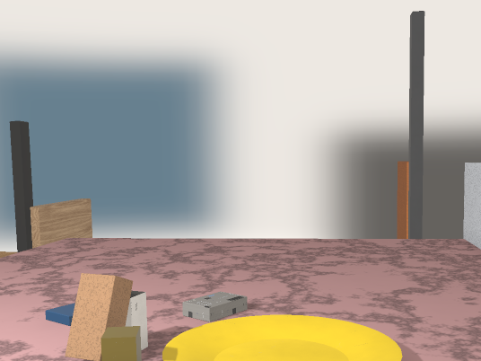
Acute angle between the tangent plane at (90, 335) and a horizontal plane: 69 deg
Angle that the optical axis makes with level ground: 2 deg
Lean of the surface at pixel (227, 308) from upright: 1 deg
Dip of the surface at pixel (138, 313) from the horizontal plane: 90 deg
